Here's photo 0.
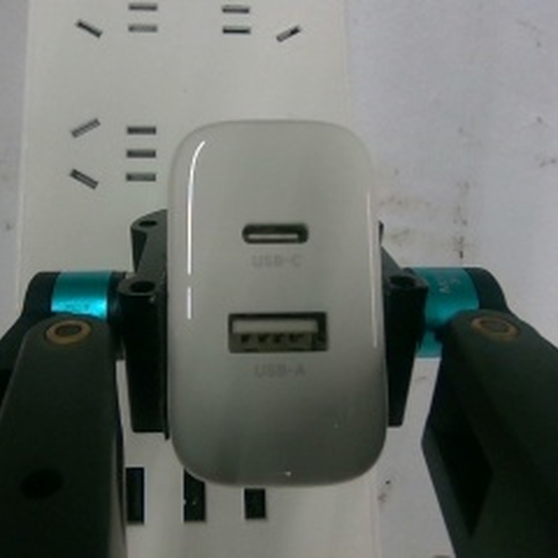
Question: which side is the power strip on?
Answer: left

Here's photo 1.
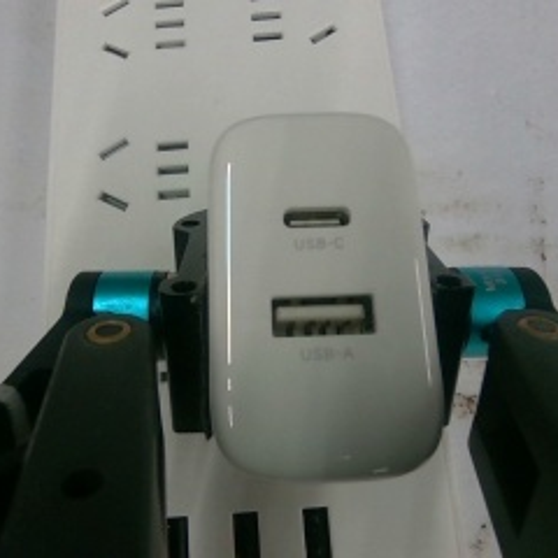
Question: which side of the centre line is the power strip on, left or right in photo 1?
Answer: left

